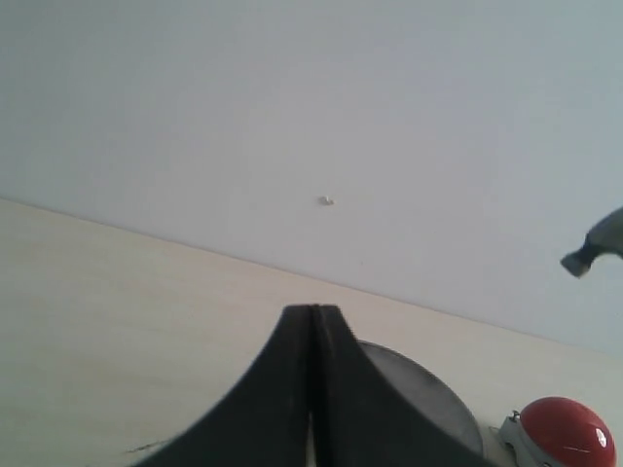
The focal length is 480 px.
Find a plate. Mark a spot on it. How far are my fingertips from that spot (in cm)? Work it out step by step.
Where the fingertips would meet: pixel (316, 339), depth: about 12.0 cm
Plate: pixel (424, 399), depth: about 52.9 cm
Ahead = object depth - fingertip depth = 52.9 - 12.0 = 40.9 cm
Right of the fingertips: about 12.4 cm
Down from the fingertips: about 17.4 cm
Total distance = sqrt(ahead^2 + right^2 + down^2) = sqrt(40.9^2 + 12.4^2 + 17.4^2) = 46.1 cm
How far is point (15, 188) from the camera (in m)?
0.65
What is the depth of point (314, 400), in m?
0.10
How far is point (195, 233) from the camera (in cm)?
69.1
